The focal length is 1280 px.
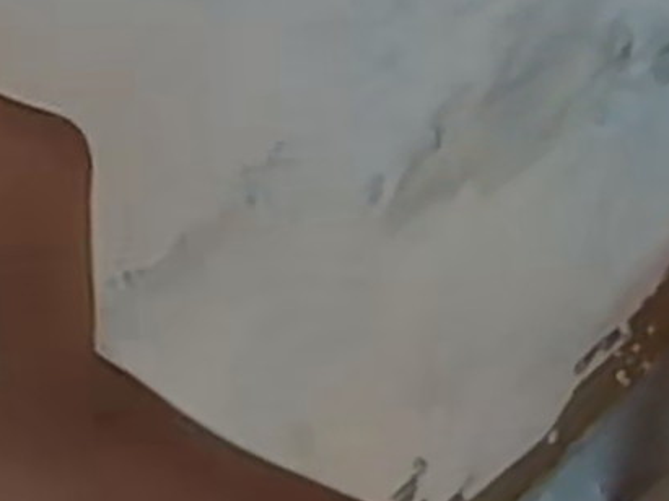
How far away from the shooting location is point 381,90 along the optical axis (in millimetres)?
583

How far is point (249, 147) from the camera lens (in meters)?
0.54

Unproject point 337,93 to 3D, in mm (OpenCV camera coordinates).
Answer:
(3, -67, 561)

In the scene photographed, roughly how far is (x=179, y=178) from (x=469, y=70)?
17.7cm

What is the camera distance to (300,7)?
50.4 centimetres

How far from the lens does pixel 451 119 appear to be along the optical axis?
2.165 ft

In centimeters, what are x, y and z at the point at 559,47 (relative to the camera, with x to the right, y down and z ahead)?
(12.2, -11.0, 68.8)

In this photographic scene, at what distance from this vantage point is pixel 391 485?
97.3cm

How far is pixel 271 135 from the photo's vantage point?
1.797 feet

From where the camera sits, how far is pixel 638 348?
1286 mm

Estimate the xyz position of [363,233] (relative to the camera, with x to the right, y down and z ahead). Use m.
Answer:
(0.017, -0.008, 0.668)

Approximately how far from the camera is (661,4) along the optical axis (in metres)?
0.75

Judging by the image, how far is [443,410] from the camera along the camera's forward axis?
0.98 meters
